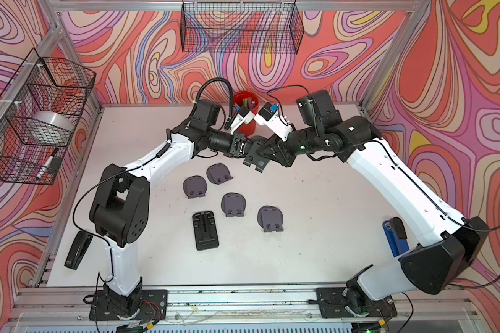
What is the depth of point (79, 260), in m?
0.813
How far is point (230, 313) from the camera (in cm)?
74.0
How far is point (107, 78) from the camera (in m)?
1.160
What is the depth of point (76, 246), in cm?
81.6
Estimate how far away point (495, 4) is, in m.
0.673
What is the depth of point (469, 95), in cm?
73.8
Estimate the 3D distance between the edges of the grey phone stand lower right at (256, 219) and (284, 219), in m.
0.089
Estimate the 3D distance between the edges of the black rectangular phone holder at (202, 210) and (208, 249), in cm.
11.5
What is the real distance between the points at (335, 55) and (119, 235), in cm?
99.6
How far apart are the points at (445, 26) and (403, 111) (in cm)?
30.3
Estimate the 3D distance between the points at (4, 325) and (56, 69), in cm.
75.2
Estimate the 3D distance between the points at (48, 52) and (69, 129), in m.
0.300
